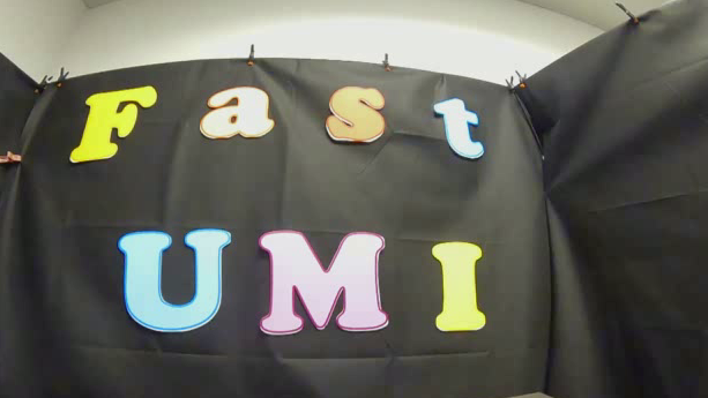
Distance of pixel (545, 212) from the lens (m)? The range from the camera to pixel (545, 212) is 1.165 metres.
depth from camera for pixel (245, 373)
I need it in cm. The depth of pixel (245, 373) is 84.2 centimetres.
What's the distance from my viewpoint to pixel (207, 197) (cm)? Relative to the camera, pixel (207, 197) sits at a depth of 105.0 centimetres.
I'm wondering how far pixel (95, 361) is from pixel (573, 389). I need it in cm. The direct distance between pixel (573, 389) and pixel (95, 361) works out to 136.7 centimetres.
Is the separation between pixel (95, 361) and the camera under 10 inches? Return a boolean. False
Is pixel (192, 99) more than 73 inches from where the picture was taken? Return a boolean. False
